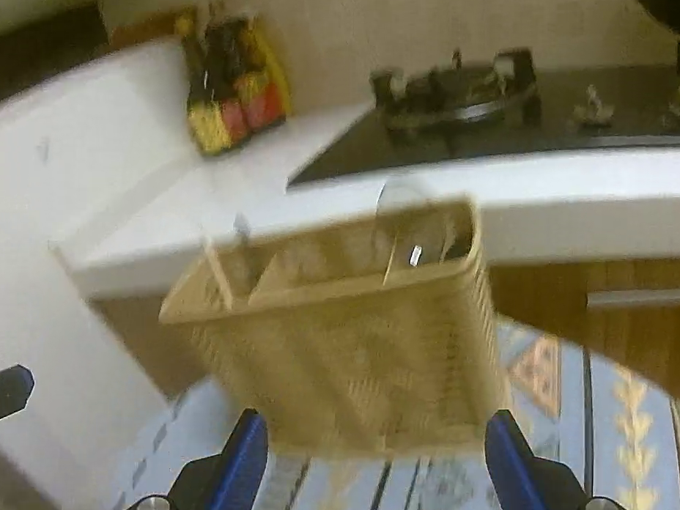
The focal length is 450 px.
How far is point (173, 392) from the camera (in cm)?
64.8
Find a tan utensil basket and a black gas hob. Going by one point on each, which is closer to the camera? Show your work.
Tan utensil basket: pixel (353, 333), depth ≈ 21.8 cm
Black gas hob: pixel (545, 111), depth ≈ 43.5 cm
Compare the depths: 21.8 < 43.5
Closer: tan utensil basket
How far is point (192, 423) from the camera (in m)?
0.38
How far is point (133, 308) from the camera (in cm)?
52.7
